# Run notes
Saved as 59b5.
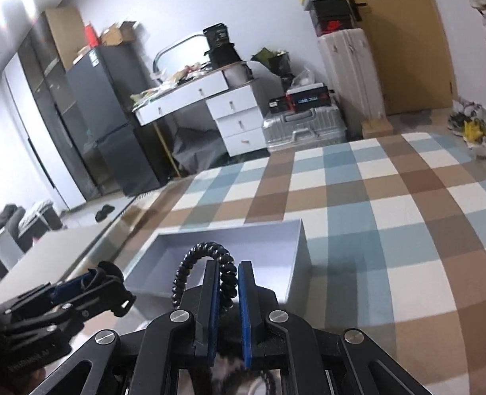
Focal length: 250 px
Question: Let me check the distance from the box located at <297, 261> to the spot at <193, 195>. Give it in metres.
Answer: It's about 0.382 metres.

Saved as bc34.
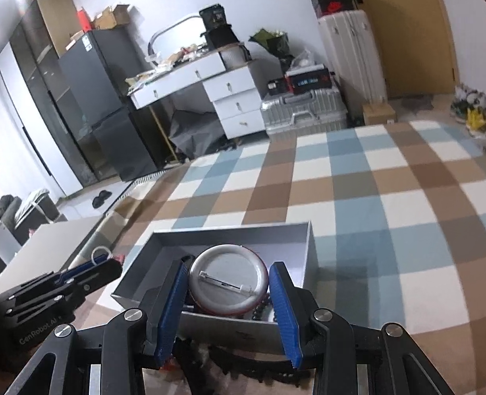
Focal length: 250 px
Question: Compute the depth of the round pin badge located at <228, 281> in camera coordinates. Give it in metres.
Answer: Approximately 0.121 metres.

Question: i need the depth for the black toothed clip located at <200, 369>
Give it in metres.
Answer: That's 0.176 metres.

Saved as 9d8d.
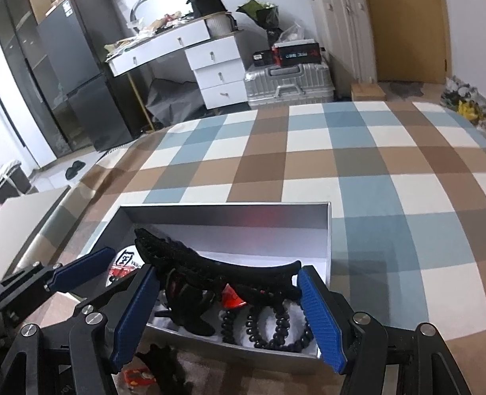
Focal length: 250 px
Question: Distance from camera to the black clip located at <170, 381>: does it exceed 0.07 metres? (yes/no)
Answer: Yes.

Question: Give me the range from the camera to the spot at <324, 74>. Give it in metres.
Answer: Depth: 1.121 metres.

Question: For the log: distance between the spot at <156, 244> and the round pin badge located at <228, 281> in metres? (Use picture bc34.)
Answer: About 0.182 metres, straight-line.

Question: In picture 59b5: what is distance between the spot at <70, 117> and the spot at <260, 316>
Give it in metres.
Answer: About 2.766 metres.

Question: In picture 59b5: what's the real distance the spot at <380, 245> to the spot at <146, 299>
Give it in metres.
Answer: Roughly 0.255 metres in a straight line.

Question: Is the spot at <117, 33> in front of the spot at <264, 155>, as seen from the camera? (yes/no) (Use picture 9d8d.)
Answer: No.

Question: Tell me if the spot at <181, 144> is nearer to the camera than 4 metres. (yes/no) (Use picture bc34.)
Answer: Yes.

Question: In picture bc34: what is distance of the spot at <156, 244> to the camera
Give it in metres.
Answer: Depth: 0.275 metres.

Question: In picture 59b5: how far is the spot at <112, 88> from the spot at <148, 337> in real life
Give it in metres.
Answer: It comes to 2.113 metres.

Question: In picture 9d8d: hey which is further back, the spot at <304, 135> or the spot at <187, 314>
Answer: The spot at <304, 135> sits farther back.

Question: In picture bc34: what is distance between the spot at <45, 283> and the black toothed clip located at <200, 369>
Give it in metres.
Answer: I get 0.162 metres.

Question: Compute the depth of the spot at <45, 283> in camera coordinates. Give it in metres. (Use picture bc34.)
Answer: Roughly 0.157 metres.

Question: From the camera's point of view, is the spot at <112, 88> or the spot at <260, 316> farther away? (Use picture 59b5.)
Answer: I'd go with the spot at <112, 88>.

